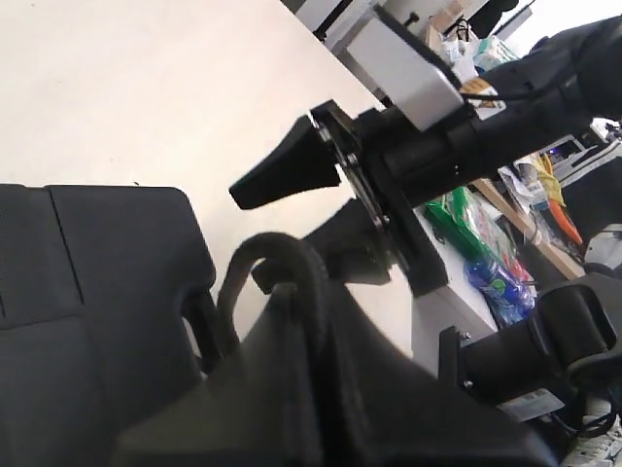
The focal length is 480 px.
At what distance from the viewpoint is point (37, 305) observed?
0.808 feet

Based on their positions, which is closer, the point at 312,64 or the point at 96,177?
the point at 96,177

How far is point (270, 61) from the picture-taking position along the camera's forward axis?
2.421 ft

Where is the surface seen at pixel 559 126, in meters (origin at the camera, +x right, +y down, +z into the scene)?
(0.149, -0.050, 0.288)

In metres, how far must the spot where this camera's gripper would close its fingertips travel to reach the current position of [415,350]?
0.470

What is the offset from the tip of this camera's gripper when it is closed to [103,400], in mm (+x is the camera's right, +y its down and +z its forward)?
(-105, 63, 124)

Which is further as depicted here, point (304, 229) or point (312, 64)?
point (312, 64)

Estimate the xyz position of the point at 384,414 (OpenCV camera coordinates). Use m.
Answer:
(0.009, 0.025, 0.060)

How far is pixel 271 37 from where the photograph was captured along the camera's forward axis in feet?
2.606

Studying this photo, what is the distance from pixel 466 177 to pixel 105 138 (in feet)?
1.004

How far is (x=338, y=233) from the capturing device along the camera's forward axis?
29.2cm

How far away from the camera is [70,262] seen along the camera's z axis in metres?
0.273

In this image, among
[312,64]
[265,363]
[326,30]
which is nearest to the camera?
[265,363]

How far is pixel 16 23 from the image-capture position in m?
0.427

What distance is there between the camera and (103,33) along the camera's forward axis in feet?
1.649

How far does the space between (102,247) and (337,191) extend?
1.298 ft

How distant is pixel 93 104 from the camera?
436 millimetres

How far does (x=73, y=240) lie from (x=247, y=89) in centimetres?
40.6

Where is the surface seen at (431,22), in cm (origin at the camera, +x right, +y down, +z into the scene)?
(71.5, -110.0, 280.9)

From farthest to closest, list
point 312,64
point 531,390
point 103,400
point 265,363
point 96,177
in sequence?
point 312,64 → point 531,390 → point 96,177 → point 103,400 → point 265,363

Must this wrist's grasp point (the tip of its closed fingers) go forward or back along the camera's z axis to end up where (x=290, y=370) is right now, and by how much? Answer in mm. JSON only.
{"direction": "back", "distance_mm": 44}

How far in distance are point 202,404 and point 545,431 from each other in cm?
62.1

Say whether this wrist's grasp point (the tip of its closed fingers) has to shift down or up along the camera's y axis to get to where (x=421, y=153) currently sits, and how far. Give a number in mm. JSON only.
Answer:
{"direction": "up", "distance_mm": 67}

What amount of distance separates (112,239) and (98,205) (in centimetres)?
2.5

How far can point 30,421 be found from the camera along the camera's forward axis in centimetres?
21.6

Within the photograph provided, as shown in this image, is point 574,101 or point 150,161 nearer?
point 574,101

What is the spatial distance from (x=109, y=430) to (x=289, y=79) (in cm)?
59.9
